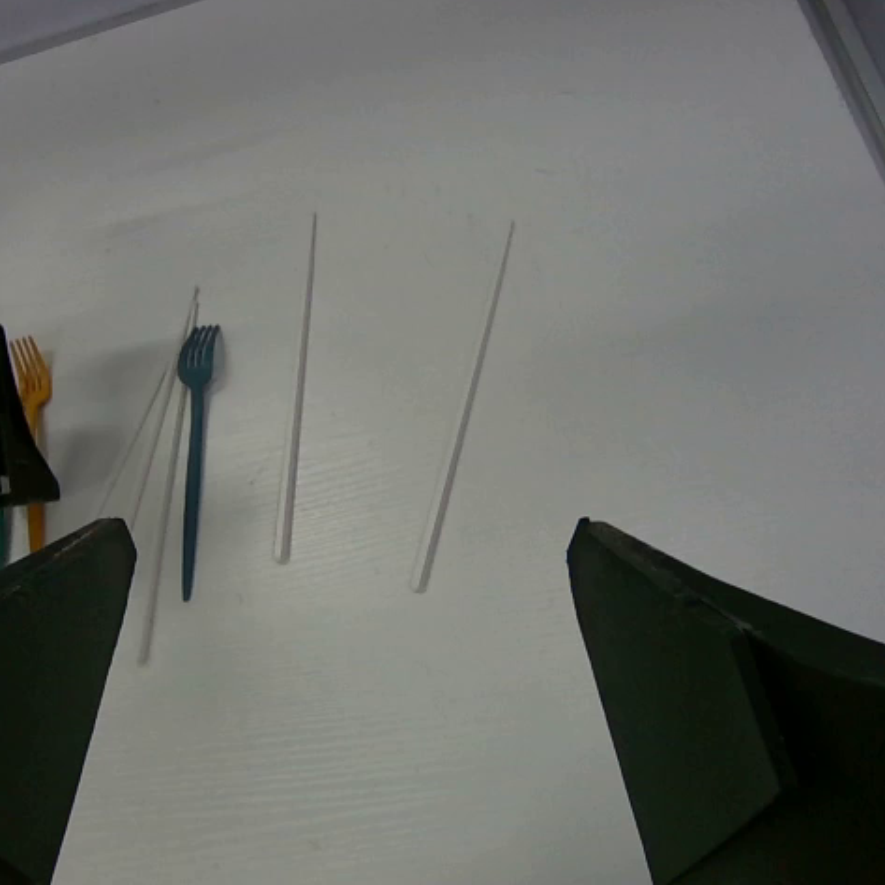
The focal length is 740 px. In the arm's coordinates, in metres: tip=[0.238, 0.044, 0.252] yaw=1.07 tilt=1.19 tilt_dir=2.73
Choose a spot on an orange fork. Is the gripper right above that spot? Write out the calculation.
Orange fork: pixel (34, 375)
Spot straight below the gripper: (458, 627)
Error right in the picture ≈ -0.275 m
Error up in the picture ≈ 0.167 m
Picture right, in the arm's axes = (cos(yaw), sin(yaw)) = (cos(1.07), sin(1.07)) = (0.480, 0.877)
Picture up, in the arm's axes = (-sin(yaw), cos(yaw)) = (-0.877, 0.480)
Move = error right × picture right + error up × picture up = -0.275 × (0.480, 0.877) + 0.167 × (-0.877, 0.480) = (-0.278, -0.161) m
Goal = tip + move = (0.238, 0.044) + (-0.278, -0.161) = (-0.040, -0.117) m
Distance to move = √((-0.278)² + (-0.161)²) = 0.321 m
Lined up (within 0.02 m)? 0.321 ≥ 0.02, so no
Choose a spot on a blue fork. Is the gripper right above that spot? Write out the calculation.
Blue fork: pixel (199, 360)
Spot straight below the gripper: (458, 627)
Error right in the picture ≈ -0.154 m
Error up in the picture ≈ 0.164 m
Picture right, in the arm's axes = (cos(yaw), sin(yaw)) = (cos(1.07), sin(1.07)) = (0.480, 0.877)
Picture up, in the arm's axes = (-sin(yaw), cos(yaw)) = (-0.877, 0.480)
Move = error right × picture right + error up × picture up = -0.154 × (0.480, 0.877) + 0.164 × (-0.877, 0.480) = (-0.218, -0.056) m
Goal = tip + move = (0.238, 0.044) + (-0.218, -0.056) = (0.020, -0.012) m
Distance to move = √((-0.218)² + (-0.056)²) = 0.225 m
Lined up (within 0.02 m)? 0.225 ≥ 0.02, so no
